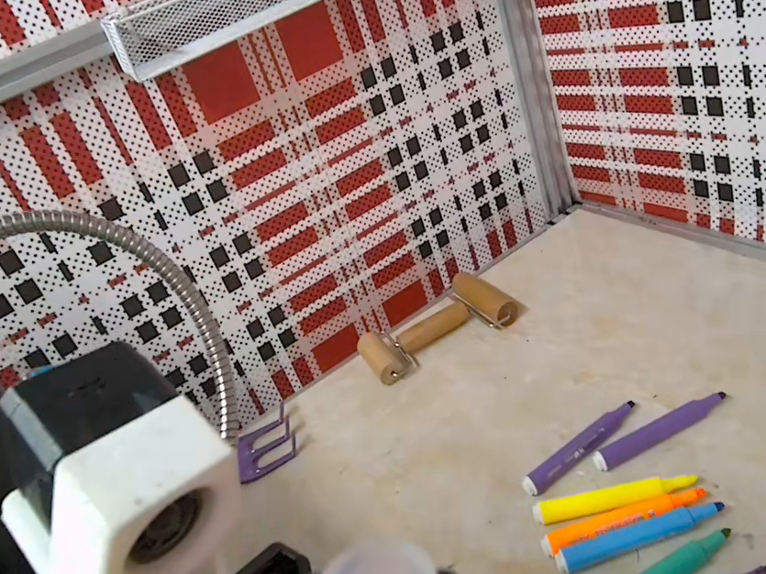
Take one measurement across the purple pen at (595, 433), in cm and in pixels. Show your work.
Physical size: about 12.3 cm
Edge pixels: (526, 490), (634, 402)
Apparent size = sqrt((634 - 526)^2 + (490 - 402)^2) = 139 px
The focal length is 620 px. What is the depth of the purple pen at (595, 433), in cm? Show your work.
Distance from the camera = focal length * physical size / apparent size = 620 * 12.3 / 139 = 54.9 cm
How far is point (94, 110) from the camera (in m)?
0.63
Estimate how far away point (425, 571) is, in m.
0.08
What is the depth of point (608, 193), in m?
0.88
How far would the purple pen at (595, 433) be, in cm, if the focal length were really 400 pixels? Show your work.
Distance from the camera = focal length * physical size / apparent size = 400 * 12.3 / 139 = 35.4 cm
